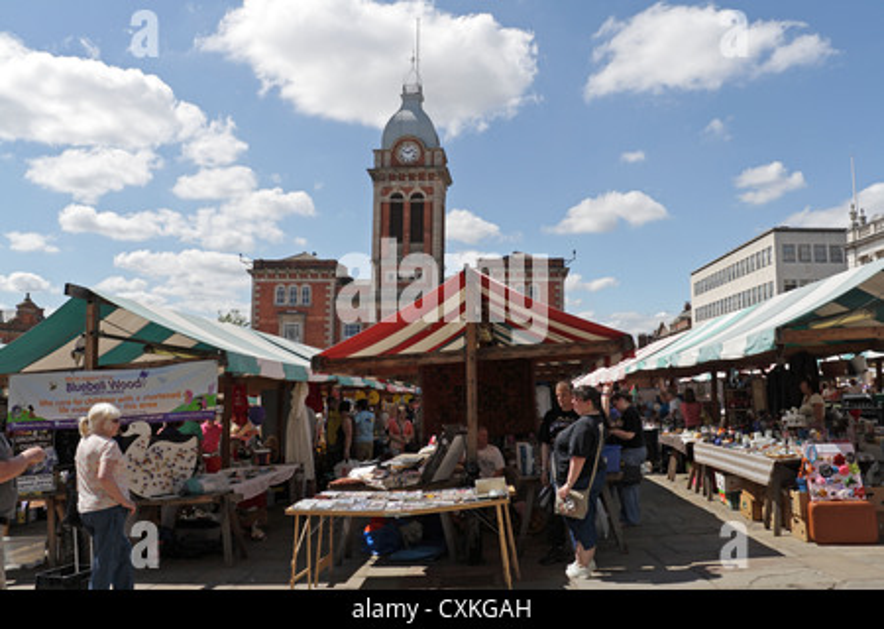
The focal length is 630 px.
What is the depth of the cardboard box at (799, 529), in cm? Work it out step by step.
Edge pixels: (800, 515), (800, 539)
Physical size ≈ 26.4 cm
Size in pixels = 539 - 515 = 24 px
Distance from the camera = focal length × physical size / size in pixels = 630 × 26.4 / 24 = 693.0 cm
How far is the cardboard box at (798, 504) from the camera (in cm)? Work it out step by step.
Edge pixels: (799, 490), (799, 518)
Physical size ≈ 30.3 cm
Size in pixels = 518 - 490 = 28 px
Distance from the camera = focal length × physical size / size in pixels = 630 × 30.3 / 28 = 681.8 cm
